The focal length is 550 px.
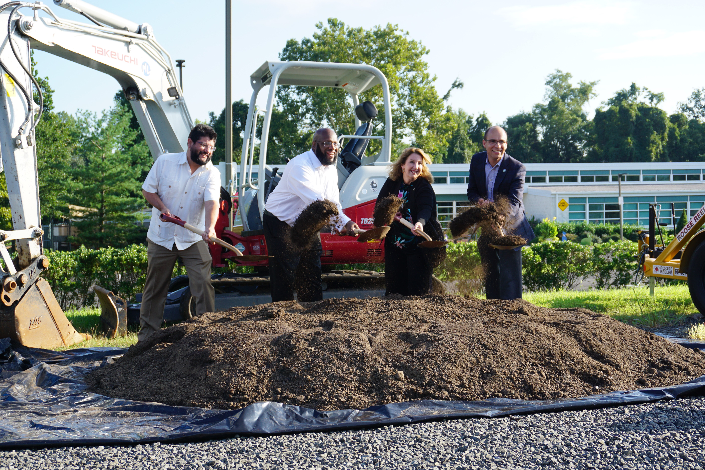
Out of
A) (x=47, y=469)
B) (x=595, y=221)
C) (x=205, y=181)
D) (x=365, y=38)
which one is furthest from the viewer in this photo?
(x=595, y=221)

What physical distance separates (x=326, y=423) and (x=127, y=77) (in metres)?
5.16

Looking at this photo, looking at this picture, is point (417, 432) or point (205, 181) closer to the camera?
point (417, 432)

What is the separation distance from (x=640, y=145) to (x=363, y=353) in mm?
56885

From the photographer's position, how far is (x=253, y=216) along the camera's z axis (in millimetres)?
6723

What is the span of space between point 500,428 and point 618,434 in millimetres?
570

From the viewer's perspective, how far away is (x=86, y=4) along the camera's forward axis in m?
5.97

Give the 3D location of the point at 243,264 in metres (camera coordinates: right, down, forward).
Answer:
(-1.30, 0.35, 6.55)

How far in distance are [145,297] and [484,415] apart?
10.8 ft

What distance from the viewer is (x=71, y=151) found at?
77.2ft

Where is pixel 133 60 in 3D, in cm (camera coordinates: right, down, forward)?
(-252, -201, 634)

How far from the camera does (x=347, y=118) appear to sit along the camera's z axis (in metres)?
22.2

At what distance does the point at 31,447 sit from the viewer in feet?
8.77

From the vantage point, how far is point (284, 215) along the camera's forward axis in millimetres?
5113

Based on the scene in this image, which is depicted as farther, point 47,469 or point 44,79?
point 44,79

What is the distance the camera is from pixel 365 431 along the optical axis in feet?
9.23

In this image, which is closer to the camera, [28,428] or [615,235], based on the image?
[28,428]

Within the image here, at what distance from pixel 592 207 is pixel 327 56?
60.9 feet

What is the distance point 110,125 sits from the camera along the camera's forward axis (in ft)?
67.6

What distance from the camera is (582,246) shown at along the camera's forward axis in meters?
10.3

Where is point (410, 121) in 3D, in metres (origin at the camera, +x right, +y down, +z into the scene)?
(2.59, -5.00, 24.41)

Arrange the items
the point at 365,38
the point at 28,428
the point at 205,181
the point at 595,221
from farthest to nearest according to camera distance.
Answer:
the point at 595,221 → the point at 365,38 → the point at 205,181 → the point at 28,428

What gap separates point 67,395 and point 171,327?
0.97 metres
